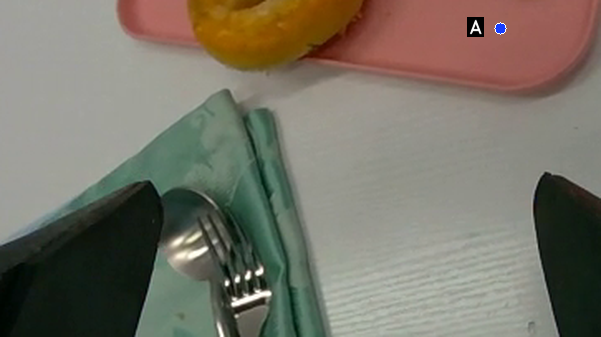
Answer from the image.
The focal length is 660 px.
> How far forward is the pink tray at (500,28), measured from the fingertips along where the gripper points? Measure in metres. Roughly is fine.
0.14 m
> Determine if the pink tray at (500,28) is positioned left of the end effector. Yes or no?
no
